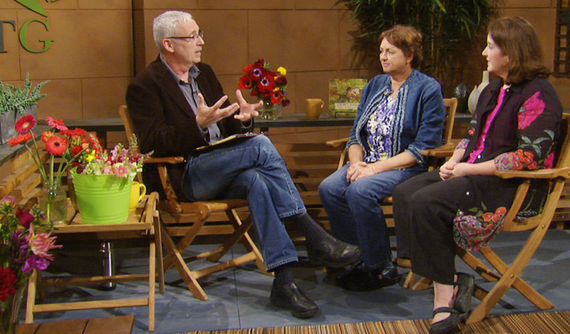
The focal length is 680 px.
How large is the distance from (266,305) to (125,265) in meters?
1.07

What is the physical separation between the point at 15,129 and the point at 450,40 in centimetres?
336

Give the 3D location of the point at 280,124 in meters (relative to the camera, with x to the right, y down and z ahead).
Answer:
(-0.03, -0.26, 4.26)

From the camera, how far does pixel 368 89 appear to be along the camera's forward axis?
12.9 ft

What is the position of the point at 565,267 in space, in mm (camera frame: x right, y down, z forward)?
(1642, 588, 4000)

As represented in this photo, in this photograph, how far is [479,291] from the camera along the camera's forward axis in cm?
342

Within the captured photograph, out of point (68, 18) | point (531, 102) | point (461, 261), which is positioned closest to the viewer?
point (531, 102)

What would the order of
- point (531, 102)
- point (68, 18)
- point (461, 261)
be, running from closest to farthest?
point (531, 102) → point (461, 261) → point (68, 18)

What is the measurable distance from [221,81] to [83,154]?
2.35 meters

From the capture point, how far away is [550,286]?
12.1 feet

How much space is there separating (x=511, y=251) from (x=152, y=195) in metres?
2.26

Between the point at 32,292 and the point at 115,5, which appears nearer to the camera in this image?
the point at 32,292

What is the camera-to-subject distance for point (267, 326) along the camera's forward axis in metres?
3.23

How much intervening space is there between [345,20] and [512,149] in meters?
2.62

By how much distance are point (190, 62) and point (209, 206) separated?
0.81m

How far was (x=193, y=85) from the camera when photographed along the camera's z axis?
12.3 feet

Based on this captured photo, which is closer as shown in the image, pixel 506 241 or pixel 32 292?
pixel 32 292

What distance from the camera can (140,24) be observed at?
5.16 meters

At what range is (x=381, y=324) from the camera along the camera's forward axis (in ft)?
10.6

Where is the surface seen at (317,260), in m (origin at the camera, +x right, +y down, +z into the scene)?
(0.17, 0.48, 3.49)

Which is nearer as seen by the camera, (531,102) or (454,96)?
(531,102)

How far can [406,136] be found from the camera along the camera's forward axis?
3.76 m

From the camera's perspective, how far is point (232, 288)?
3732mm
